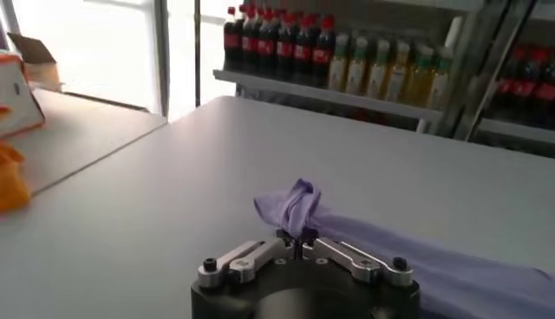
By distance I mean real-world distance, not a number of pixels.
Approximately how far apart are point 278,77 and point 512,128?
85.6 centimetres

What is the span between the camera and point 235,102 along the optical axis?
0.609 meters

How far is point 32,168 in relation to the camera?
325mm

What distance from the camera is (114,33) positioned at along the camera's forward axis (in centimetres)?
195.4

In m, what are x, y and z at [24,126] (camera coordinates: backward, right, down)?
(-0.389, -0.347, -0.051)

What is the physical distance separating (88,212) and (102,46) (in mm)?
2219

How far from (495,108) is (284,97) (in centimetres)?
82.8

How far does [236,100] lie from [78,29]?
2071 mm

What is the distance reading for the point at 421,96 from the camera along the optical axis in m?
1.048

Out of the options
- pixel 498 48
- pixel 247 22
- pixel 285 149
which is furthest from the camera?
pixel 247 22

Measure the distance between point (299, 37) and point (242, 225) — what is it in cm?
94.3

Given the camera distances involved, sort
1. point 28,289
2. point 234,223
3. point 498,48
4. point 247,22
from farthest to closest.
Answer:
point 247,22 > point 498,48 > point 234,223 > point 28,289

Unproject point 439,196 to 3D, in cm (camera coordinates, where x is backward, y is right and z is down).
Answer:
(-37.7, 21.4, 4.3)

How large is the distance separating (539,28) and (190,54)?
5.888 ft

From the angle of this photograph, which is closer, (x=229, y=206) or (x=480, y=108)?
(x=229, y=206)

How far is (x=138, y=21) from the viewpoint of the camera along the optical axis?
187.6 centimetres

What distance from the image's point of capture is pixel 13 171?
0.886 feet

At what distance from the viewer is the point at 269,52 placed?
1106 mm

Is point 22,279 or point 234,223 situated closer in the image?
point 22,279

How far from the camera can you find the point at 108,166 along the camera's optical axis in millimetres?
350

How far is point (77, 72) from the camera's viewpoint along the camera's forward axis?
2.157 m

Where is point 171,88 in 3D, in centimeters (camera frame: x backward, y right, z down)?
(-202.5, -75.4, -53.4)

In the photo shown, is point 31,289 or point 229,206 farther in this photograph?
point 229,206
